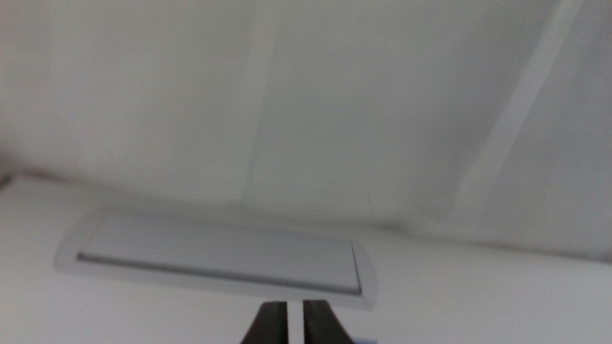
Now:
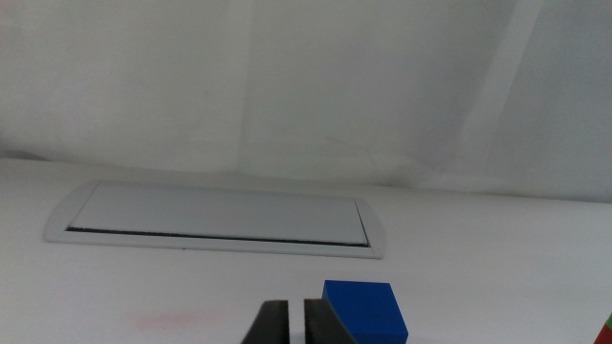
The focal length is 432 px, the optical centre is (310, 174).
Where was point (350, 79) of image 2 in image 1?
[356, 129]
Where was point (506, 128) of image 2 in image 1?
[503, 184]
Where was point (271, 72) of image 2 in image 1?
[281, 117]
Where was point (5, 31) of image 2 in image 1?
[33, 61]
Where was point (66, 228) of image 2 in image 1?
[76, 257]
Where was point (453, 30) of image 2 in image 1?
[458, 92]
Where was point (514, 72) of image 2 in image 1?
[514, 134]
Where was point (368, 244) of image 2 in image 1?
[360, 291]
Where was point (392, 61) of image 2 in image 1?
[397, 116]
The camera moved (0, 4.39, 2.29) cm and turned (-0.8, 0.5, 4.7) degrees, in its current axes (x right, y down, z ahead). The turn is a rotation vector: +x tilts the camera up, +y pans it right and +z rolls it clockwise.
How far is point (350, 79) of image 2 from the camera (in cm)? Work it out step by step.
In image 1: (356, 129)
Lens distortion: small
Without the rotation = (356, 129) rotated by (0.8, -0.5, -4.7) degrees = (348, 119)
Disparity in y = 119 - 79 = 40 px
Pixels from centre = 119 - 174 = -55 px
Depth = (focal length × move down - pixels from centre × move ahead) / disparity = (432 × 4.39 - (-55) × 2.29) / 40 = (1896.48 - (-125.95)) / 40 = 2022.43 / 40 = 50.6 cm
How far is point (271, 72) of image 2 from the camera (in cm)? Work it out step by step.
In image 1: (281, 117)
Lens distortion: small
Without the rotation = (281, 117) rotated by (0.8, -0.5, -4.7) degrees = (272, 114)
Disparity in y = 114 - 72 = 42 px
Pixels from centre = 114 - 174 = -60 px
Depth = (focal length × move down - pixels from centre × move ahead) / disparity = (432 × 4.39 - (-60) × 2.29) / 42 = (1896.48 - (-137.4)) / 42 = 2033.88 / 42 = 48.4 cm
